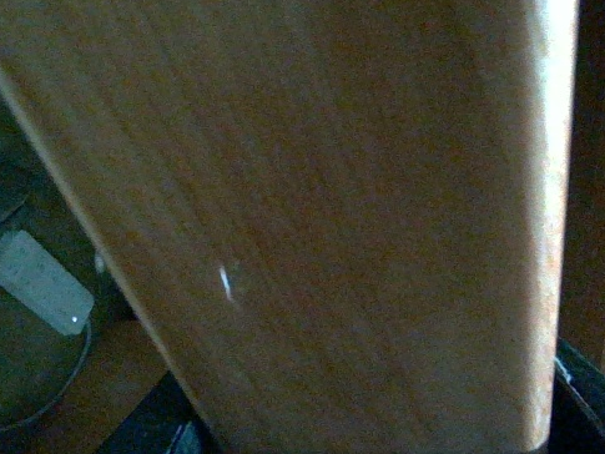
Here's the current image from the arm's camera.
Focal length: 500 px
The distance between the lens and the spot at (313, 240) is 2in.
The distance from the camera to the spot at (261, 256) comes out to 2in.
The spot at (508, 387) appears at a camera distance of 2in.
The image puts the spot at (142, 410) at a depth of 3in.
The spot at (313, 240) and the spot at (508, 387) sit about 1in from each other.
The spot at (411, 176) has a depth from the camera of 2in.
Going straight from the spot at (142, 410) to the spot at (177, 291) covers 1in.
